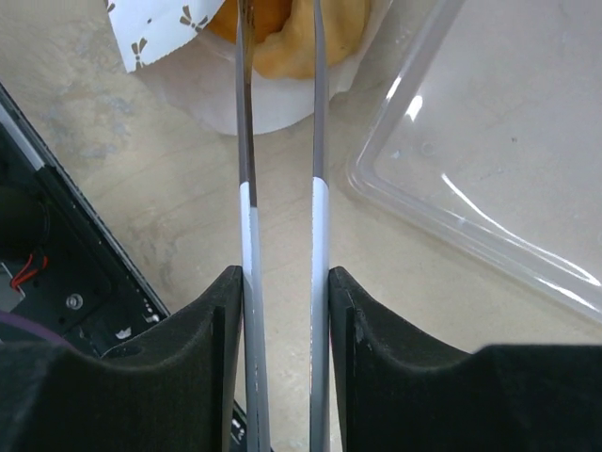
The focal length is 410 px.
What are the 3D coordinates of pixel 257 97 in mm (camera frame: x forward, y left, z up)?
(335, 36, 106)

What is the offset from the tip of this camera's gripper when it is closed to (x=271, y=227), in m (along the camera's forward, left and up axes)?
(0.181, 0.019, 0.017)

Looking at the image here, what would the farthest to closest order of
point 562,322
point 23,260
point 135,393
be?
point 23,260, point 562,322, point 135,393

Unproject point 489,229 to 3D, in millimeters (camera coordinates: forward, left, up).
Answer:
(310, -143, -3)

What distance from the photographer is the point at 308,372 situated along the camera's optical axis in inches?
12.69

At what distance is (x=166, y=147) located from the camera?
0.344 meters

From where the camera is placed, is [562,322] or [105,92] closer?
[562,322]

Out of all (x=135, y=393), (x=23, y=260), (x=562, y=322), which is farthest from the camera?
(x=23, y=260)

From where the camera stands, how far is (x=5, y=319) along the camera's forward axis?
0.282 meters

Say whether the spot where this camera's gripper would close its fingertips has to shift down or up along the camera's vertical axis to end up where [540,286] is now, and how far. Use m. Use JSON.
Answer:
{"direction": "down", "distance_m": 0.027}

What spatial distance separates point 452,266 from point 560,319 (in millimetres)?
85

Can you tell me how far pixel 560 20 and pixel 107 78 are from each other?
36.9cm

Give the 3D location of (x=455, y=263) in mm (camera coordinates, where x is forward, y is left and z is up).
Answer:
(312, -118, -28)

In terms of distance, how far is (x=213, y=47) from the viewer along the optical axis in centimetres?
33.1

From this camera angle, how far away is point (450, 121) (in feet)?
1.039

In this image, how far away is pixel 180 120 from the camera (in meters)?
0.343

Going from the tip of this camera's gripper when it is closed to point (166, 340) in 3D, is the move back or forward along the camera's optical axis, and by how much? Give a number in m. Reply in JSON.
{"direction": "back", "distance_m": 0.070}

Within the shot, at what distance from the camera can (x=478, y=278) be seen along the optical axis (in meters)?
0.310

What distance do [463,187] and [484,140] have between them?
0.039 meters

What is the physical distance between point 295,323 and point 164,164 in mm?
173

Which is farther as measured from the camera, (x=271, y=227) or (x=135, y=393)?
(x=271, y=227)

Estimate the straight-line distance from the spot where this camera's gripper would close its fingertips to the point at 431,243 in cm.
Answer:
19.6

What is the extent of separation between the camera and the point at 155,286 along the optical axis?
0.339m

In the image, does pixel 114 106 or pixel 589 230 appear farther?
pixel 114 106

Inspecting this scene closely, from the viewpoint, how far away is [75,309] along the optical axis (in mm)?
335

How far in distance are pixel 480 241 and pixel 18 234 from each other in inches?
13.98

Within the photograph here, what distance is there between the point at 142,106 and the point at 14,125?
122mm
